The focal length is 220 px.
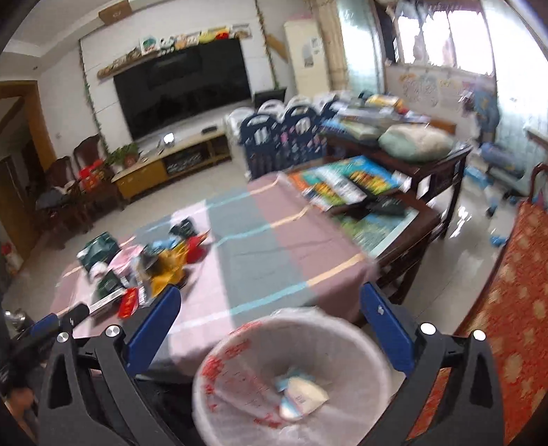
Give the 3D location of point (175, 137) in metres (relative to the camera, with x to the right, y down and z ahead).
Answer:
(-1.267, -1.098, 2.418)

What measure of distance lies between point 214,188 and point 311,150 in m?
0.974

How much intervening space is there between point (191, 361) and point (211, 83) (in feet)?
9.309

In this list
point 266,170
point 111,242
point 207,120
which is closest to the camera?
point 111,242

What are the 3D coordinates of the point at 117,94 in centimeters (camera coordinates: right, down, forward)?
(-193.5, -158.3, 176.2)

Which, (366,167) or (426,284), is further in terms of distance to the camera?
(426,284)

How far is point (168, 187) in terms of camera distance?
228.4 centimetres

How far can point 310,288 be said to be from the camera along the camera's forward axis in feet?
1.248

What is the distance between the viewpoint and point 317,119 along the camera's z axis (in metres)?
1.706

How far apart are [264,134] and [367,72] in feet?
6.132

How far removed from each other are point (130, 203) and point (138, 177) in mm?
380

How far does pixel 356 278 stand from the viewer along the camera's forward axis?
381mm

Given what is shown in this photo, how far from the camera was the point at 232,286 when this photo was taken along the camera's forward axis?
416 millimetres

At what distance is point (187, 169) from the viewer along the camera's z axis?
232.2 cm

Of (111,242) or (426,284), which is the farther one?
(426,284)

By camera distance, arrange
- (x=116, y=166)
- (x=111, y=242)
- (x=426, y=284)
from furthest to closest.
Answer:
1. (x=116, y=166)
2. (x=426, y=284)
3. (x=111, y=242)

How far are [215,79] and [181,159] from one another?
1126 millimetres

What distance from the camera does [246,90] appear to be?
8.031 feet

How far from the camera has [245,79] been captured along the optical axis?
2.356 metres

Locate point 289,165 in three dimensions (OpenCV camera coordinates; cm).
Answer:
(13.5, -51.3, 186.4)

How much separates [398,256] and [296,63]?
270.9cm

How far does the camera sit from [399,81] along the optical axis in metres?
2.610

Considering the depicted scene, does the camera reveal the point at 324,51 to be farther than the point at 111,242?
Yes
